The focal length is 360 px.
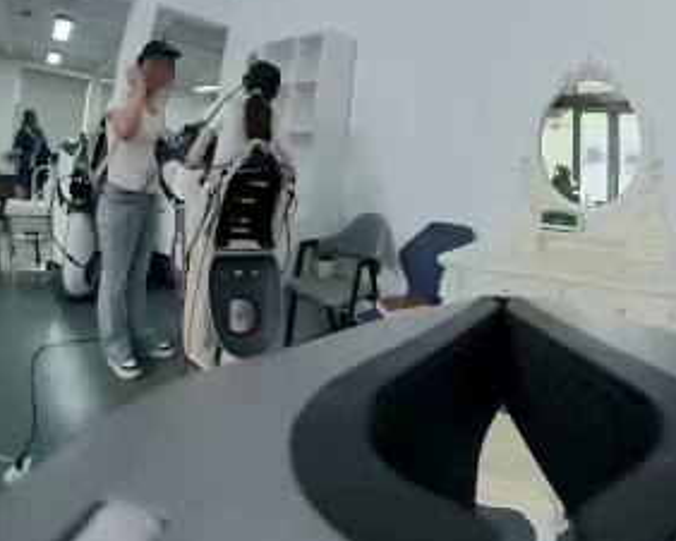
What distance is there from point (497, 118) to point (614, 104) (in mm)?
547

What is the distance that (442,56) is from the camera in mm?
1555

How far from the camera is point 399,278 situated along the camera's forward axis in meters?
1.98

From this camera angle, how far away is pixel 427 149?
174.6 centimetres

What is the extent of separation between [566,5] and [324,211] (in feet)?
5.65

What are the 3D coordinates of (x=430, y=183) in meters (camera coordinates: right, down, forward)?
(0.450, -0.430, 1.784)

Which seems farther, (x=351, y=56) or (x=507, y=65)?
(x=351, y=56)

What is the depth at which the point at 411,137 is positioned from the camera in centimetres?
180.9

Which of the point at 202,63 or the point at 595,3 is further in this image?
the point at 202,63

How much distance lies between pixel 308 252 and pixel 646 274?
166.7 centimetres

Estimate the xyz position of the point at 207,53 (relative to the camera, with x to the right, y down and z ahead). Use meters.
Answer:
(-1.668, -2.282, 3.854)

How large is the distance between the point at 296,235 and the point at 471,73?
1.29 meters

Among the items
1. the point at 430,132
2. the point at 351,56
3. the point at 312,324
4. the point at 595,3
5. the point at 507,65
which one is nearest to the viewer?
the point at 595,3

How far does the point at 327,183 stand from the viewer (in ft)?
7.07

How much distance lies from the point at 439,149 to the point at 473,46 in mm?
554

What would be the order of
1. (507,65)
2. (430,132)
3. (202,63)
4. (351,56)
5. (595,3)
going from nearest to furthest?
1. (595,3)
2. (507,65)
3. (430,132)
4. (351,56)
5. (202,63)

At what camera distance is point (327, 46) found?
6.131ft

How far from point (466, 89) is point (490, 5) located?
45.0 centimetres

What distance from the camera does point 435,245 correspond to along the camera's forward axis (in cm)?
178.1

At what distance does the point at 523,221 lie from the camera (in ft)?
4.75

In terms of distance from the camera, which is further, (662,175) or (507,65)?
(507,65)

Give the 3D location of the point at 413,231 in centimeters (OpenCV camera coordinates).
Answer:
(38.8, -19.9, 193.4)

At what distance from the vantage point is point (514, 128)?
1374 mm
